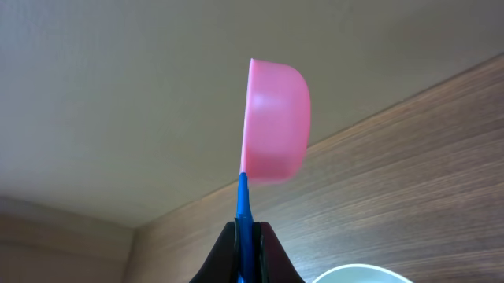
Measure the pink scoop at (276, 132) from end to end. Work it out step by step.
True size ≈ 6.4 cm
Edge pixels: (272, 182), (282, 65)
Size in the image = √((282 − 272)² + (182 − 65)²) = 117 px
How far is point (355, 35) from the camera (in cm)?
32.0
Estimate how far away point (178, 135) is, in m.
0.475
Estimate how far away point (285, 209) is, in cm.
48.6
